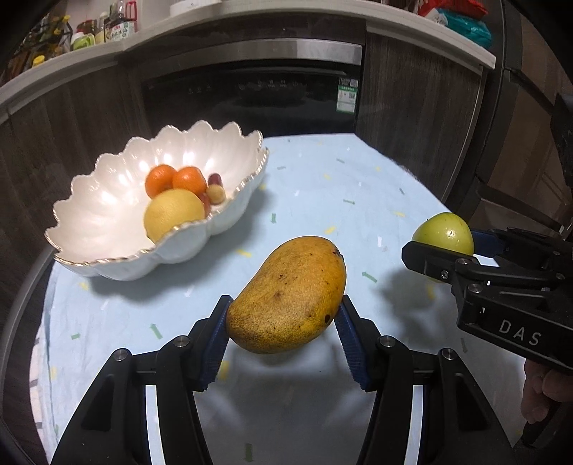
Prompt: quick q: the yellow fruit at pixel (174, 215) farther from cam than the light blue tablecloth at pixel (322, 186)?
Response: no

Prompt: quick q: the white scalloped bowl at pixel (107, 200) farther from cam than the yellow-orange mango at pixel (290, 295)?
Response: yes

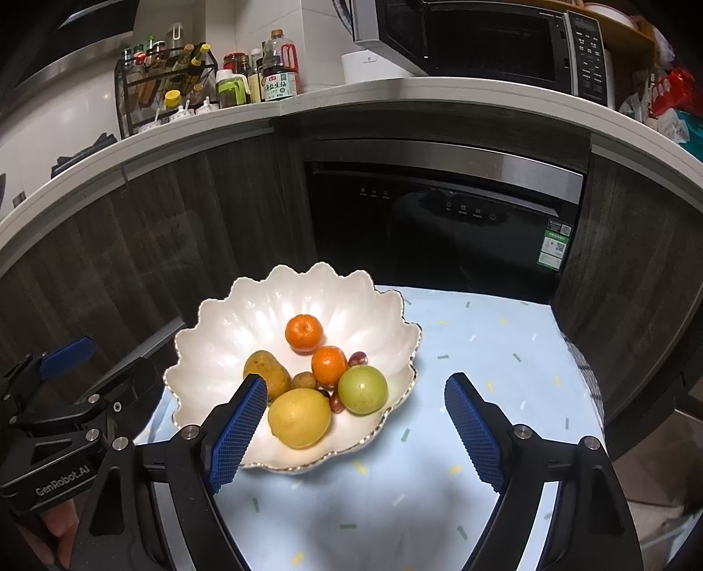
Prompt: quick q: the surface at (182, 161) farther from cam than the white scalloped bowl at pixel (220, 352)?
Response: yes

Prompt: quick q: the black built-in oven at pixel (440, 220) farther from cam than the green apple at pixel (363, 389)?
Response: yes

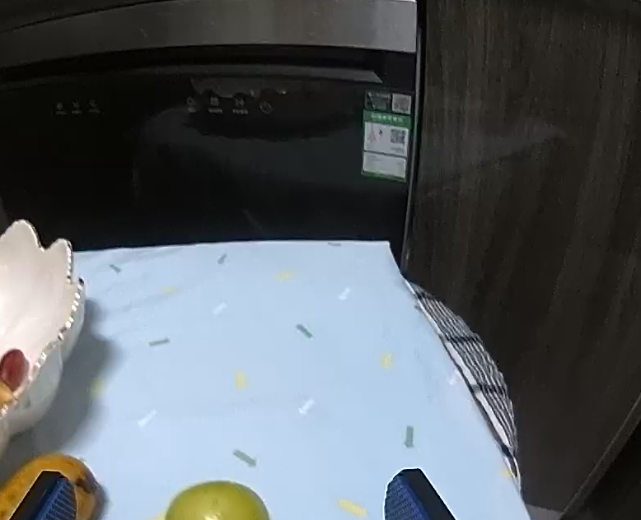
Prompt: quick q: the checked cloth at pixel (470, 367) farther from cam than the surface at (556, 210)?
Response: no

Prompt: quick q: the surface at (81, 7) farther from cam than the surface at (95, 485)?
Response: yes

